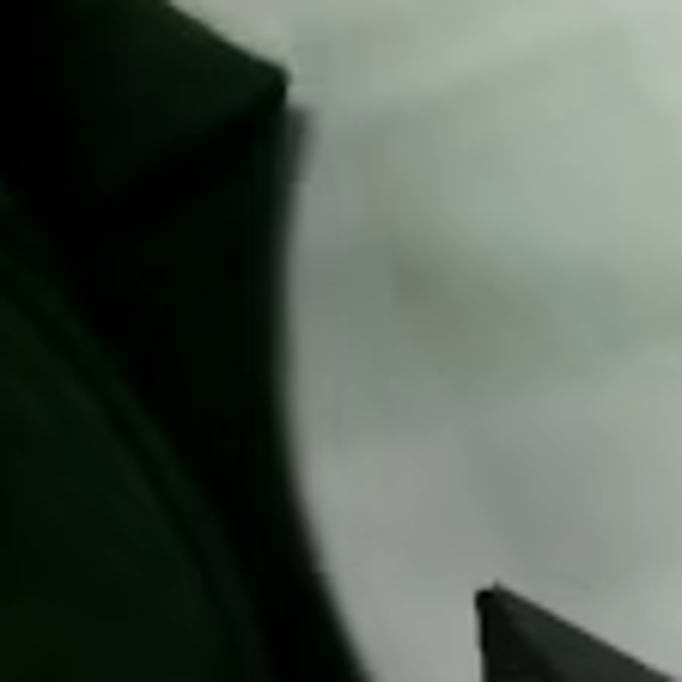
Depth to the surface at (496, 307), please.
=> 0.186 m.
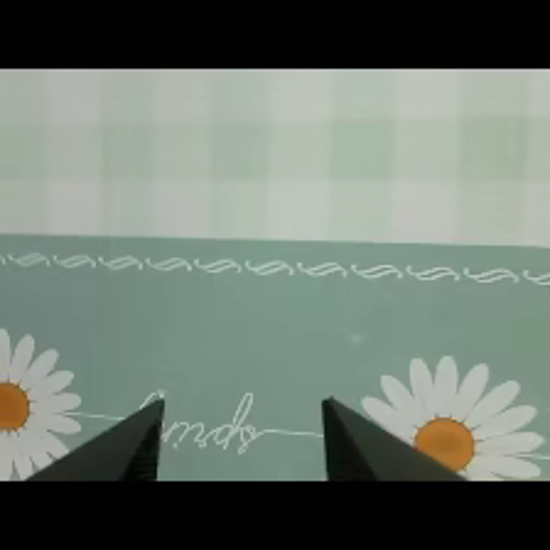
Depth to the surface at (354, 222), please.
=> 0.371 m.
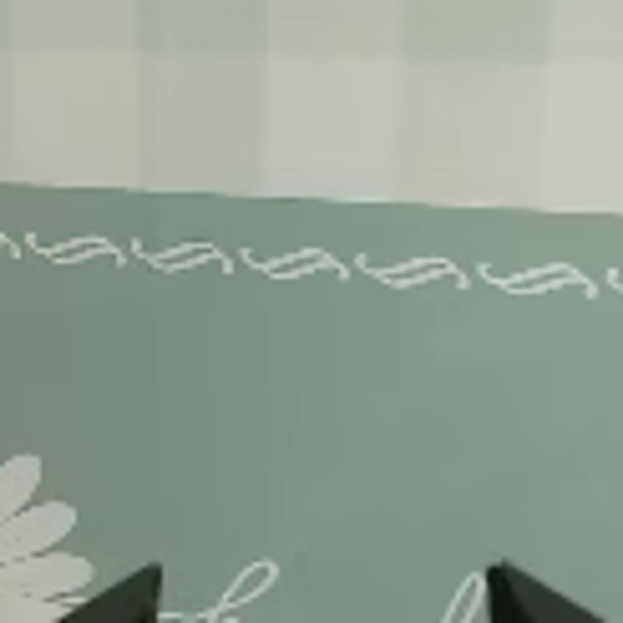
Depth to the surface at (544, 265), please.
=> 0.326 m.
